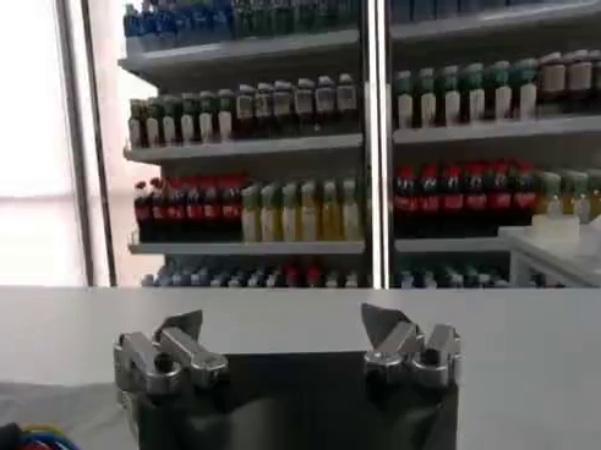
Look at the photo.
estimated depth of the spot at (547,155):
1.6 metres.
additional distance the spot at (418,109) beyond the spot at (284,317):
0.8 metres.
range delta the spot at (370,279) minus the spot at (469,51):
-0.2 metres.
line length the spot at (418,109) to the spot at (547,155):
0.6 metres.
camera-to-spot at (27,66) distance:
2.2 metres.
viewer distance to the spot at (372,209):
1.3 metres.
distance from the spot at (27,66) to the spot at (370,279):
2.2 metres.
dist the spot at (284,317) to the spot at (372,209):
0.8 metres.
